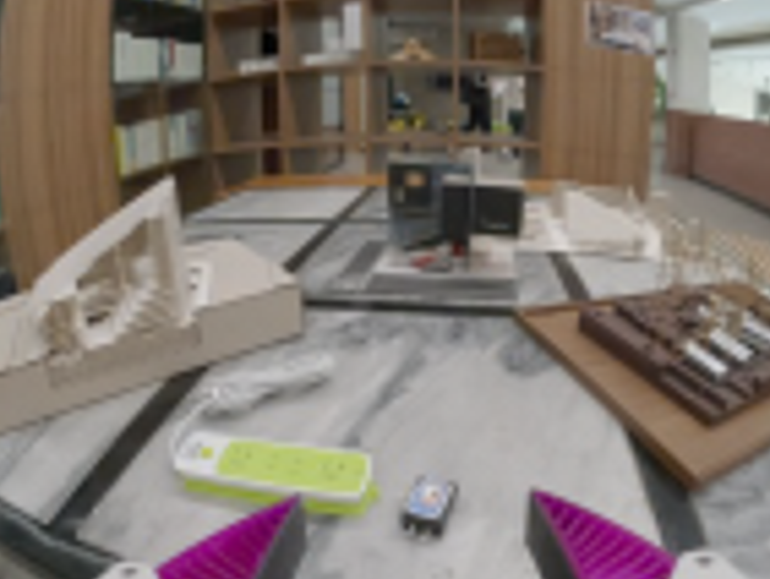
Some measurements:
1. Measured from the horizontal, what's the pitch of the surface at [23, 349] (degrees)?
2
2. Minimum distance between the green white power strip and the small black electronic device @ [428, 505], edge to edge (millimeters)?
31
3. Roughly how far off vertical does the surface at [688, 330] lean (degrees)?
89
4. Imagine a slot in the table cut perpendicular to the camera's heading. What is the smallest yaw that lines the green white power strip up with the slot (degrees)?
9
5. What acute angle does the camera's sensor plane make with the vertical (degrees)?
22
